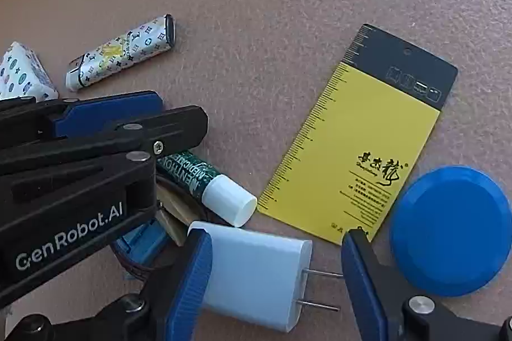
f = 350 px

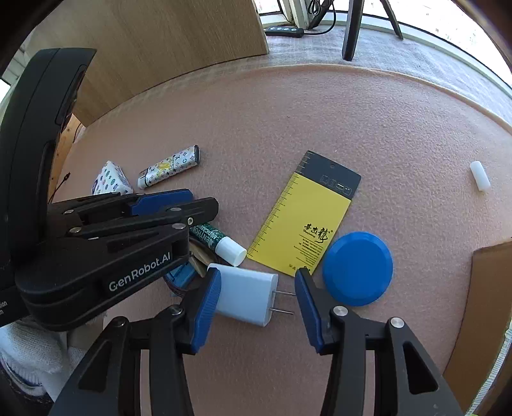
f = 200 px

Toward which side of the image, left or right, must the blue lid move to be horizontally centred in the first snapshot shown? left
